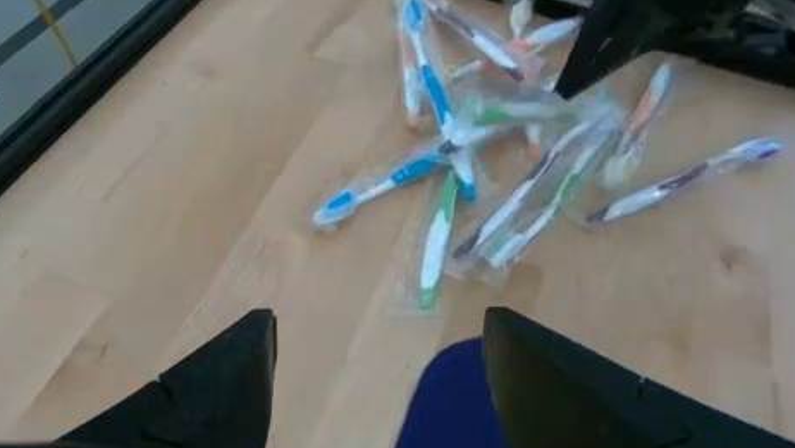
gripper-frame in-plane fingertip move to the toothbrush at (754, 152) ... 31.3 cm right; 3.2 cm down.
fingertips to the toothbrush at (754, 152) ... 44.6 cm.
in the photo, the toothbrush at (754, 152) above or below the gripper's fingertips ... Above.
